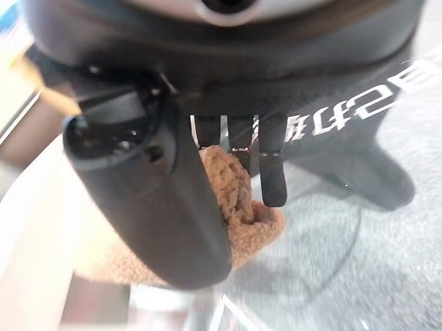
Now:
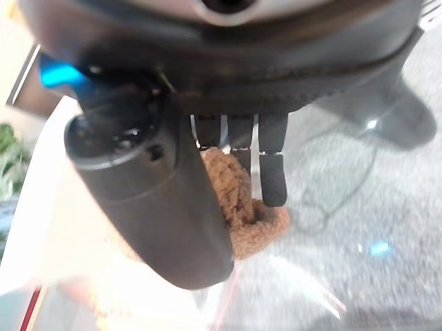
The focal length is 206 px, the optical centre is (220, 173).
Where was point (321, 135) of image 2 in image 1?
[305, 195]
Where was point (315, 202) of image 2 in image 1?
[308, 268]
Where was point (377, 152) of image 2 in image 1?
[361, 212]
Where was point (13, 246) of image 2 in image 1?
out of view
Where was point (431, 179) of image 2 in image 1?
[420, 240]
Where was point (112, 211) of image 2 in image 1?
on the gripper
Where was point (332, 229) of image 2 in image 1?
[330, 300]
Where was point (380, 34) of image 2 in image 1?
on the gripper
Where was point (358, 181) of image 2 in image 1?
[348, 243]
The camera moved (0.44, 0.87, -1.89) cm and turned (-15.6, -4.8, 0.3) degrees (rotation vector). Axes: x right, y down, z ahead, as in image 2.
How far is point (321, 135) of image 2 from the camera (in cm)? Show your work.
In image 1: (305, 195)
Lens distortion: small
With the camera's turn undone = (305, 195) rotated by (15.6, 4.8, -0.3) degrees = (327, 138)
Shift in x = 327 − 321 = 6 px, too small to triangulate
Estimated depth ≈ 51.3 cm
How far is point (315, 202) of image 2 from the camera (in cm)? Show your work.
In image 1: (308, 268)
Lens distortion: small
With the camera's turn undone = (308, 268) rotated by (15.6, 4.8, -0.3) degrees = (321, 208)
Shift in x = 321 − 315 = 6 px, too small to triangulate
Estimated depth ≈ 46.9 cm
